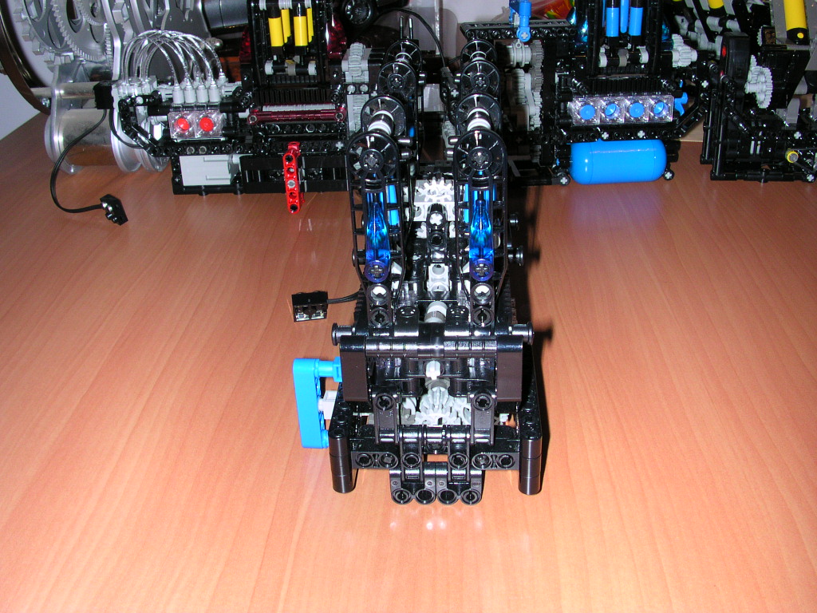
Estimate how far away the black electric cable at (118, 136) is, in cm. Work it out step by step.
Opposite edges: (109, 108), (139, 149)
Actual size ≈ 3.4 cm
Size in pixels = √((139 - 109)² + (149 - 108)²) = 51 px
Focal length ≈ 870 px
Depth = focal length · actual size / size in pixels = 870 · 3.4 / 51 = 58.0 cm
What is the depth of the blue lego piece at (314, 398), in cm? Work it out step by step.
Opposite edges: (316, 358), (319, 449)
Actual size ≈ 3.3 cm
Size in pixels = √((319 - 316)² + (449 - 358)²) = 91 px
Depth = focal length · actual size / size in pixels = 870 · 3.3 / 91 = 31.5 cm
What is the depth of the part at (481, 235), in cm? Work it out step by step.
Opposite edges: (483, 191), (483, 281)
Actual size ≈ 2.8 cm
Size in pixels = 281 - 191 = 90 px
Depth = focal length · actual size / size in pixels = 870 · 2.8 / 90 = 27.1 cm
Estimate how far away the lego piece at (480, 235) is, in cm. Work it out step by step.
Opposite edges: (481, 189), (480, 281)
Actual size ≈ 2.8 cm
Size in pixels = √((481 - 480)² + (281 - 189)²) = 92 px
Depth = focal length · actual size / size in pixels = 870 · 2.8 / 92 = 26.5 cm
